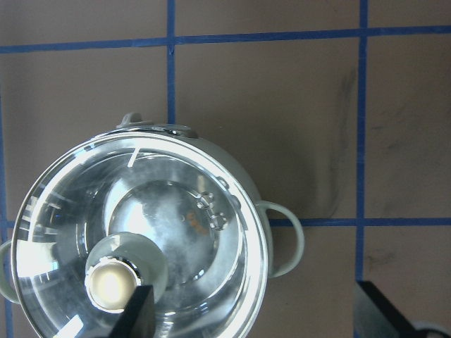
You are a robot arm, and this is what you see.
Please give the three-axis offset from the jaws to the lid seen at (x=149, y=184). Give it in millimeters. Return JSON. Count right and up and forward as positive.
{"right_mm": -93, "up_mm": 25, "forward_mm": 183}

